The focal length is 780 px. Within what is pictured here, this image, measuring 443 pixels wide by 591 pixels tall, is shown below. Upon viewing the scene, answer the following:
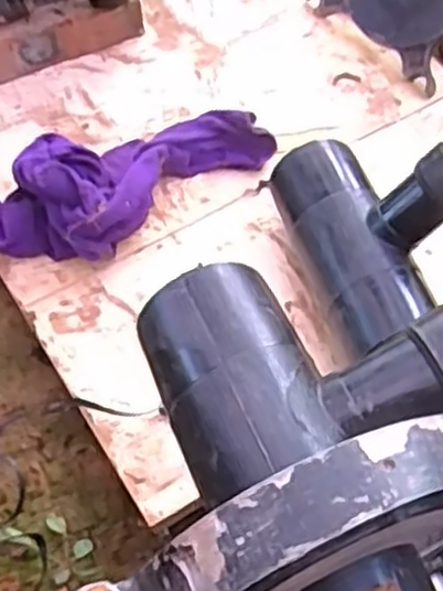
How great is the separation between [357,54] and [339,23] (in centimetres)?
5.1

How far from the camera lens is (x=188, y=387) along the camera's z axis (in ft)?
1.43

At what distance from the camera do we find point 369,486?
32.2 centimetres

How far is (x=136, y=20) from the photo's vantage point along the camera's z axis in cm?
93.5

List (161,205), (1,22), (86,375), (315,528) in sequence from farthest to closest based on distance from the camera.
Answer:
(1,22), (161,205), (86,375), (315,528)

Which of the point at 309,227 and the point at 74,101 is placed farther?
the point at 74,101

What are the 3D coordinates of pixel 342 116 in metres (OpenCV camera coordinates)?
(0.134, -0.198, 0.860)

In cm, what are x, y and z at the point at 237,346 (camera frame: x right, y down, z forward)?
(0.9, 2.9, 43.5)

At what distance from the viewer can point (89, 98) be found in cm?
91.3

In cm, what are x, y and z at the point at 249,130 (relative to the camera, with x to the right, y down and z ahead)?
(3.0, -17.1, 81.7)

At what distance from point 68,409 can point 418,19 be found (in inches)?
22.64

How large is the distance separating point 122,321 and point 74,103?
30.2 cm

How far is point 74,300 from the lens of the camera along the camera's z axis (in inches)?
29.56

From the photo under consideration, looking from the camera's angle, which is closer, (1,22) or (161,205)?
(161,205)

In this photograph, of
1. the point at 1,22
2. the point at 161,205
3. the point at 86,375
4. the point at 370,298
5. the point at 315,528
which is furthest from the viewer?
the point at 1,22

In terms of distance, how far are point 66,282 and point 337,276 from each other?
0.27 metres

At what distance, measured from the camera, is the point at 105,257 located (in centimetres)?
77.0

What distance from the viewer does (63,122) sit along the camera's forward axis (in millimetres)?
886

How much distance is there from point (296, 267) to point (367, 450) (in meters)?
0.43

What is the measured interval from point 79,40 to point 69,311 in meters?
0.36

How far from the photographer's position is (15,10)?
88.4 centimetres

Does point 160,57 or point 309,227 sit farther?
point 160,57

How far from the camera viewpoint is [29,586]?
64.6 centimetres
